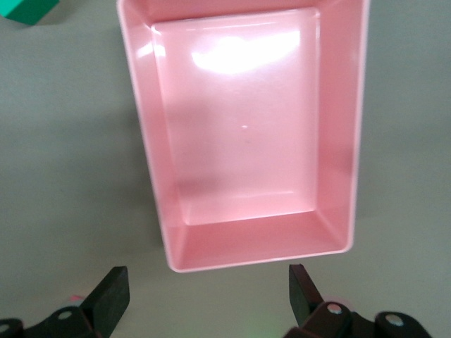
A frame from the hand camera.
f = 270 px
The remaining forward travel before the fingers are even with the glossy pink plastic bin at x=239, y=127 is 9.6 in.
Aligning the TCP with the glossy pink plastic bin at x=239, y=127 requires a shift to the right.
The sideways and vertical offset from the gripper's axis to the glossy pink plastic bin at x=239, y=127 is 1.3 in right and 3.7 in up.
